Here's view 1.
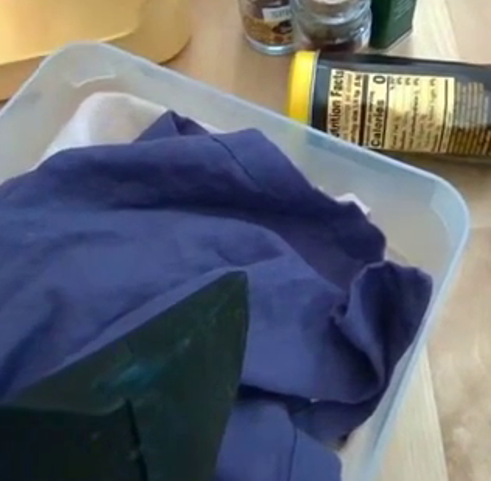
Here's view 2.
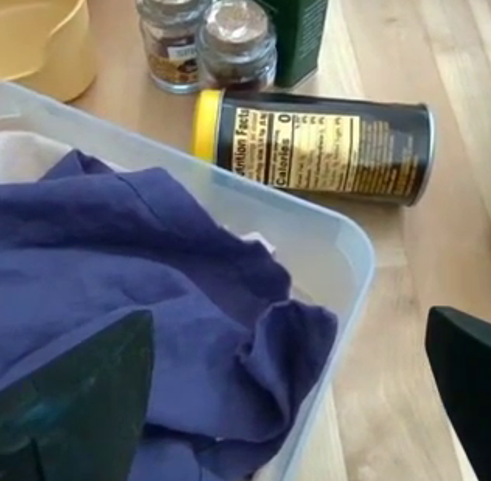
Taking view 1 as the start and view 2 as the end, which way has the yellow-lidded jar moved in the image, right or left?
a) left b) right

a

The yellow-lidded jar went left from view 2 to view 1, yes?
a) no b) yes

a

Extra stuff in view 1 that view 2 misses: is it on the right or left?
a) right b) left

b

